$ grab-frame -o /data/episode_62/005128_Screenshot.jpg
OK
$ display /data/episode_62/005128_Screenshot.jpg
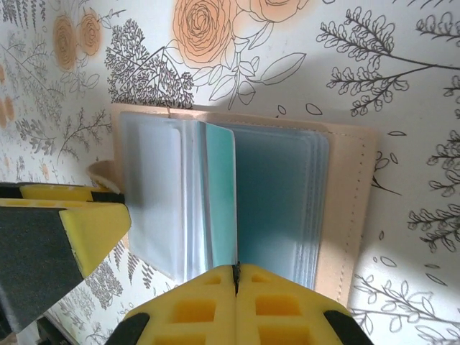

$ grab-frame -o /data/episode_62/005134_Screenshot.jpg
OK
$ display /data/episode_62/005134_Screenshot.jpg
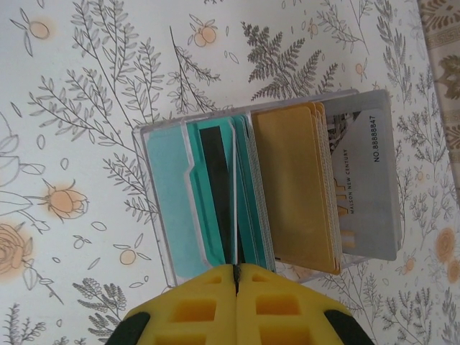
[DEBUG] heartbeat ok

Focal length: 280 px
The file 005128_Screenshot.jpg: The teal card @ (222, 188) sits 4.7cm from the gripper's fingertips.
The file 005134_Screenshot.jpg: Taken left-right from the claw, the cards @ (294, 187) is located 3.4cm to the right.
